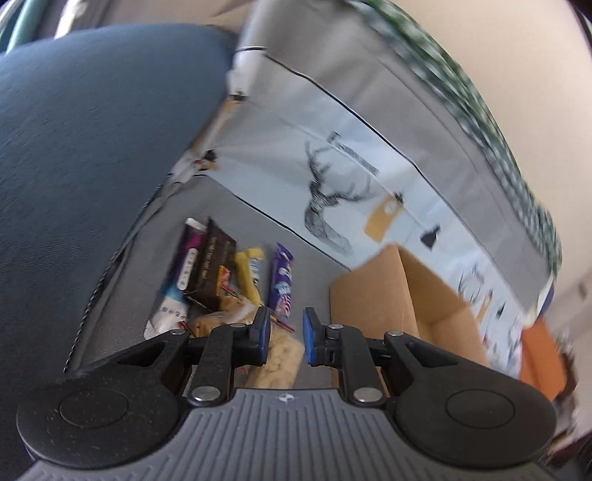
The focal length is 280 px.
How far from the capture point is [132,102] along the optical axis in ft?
0.489

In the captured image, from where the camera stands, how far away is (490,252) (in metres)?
0.726

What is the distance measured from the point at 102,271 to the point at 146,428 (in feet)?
0.564

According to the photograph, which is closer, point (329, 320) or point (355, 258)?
point (329, 320)

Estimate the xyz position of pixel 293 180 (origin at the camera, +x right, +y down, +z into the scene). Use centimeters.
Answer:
(1.1, -12.7, 51.1)

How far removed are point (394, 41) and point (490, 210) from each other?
547 mm

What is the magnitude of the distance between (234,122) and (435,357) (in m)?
0.489

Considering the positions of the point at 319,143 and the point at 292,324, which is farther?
the point at 319,143

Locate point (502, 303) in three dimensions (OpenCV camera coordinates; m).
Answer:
(0.876, 0.228, 0.858)

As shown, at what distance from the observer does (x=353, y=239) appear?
574mm

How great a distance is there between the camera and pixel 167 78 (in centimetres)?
19.3

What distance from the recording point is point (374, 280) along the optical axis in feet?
1.176

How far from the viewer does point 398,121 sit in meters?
0.505

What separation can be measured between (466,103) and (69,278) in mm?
716

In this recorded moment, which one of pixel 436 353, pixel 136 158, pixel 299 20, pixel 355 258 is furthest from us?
pixel 355 258

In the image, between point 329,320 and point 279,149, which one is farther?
point 279,149

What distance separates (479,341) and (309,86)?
0.581 metres

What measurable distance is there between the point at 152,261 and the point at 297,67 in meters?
0.410

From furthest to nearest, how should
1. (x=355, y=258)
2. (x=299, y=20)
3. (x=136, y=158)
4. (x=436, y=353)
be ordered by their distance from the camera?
(x=355, y=258), (x=299, y=20), (x=136, y=158), (x=436, y=353)

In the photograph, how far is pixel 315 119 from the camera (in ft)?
1.593

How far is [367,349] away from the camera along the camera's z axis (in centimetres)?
8.3

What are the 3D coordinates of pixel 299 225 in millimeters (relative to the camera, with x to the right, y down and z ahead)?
(20, -38, 479)

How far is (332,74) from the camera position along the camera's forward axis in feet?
1.440
